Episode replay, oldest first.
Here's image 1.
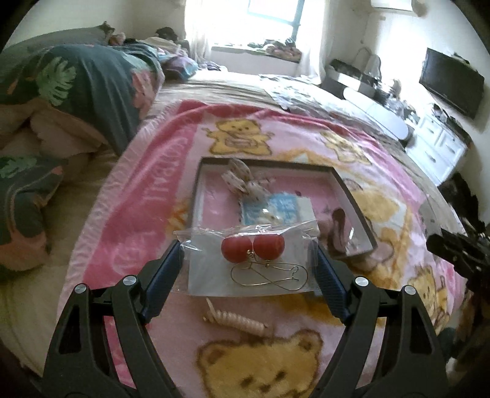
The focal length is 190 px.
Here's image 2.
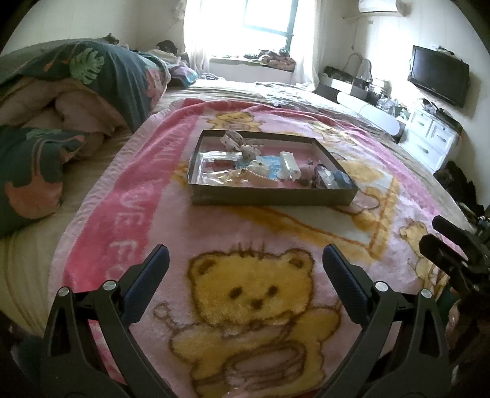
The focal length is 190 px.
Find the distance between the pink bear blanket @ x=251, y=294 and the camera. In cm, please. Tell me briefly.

17.9 cm or so.

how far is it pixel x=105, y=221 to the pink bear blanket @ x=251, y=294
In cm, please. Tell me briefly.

Roughly 23.2 cm.

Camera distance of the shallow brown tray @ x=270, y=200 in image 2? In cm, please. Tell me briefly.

29.4 cm from the camera.

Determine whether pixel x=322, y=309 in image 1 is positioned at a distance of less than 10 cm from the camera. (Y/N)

N

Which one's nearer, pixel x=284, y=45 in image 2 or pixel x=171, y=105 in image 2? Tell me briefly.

Going with pixel x=171, y=105 in image 2.

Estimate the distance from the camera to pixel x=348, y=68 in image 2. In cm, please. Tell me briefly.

Close to 227.2 cm.

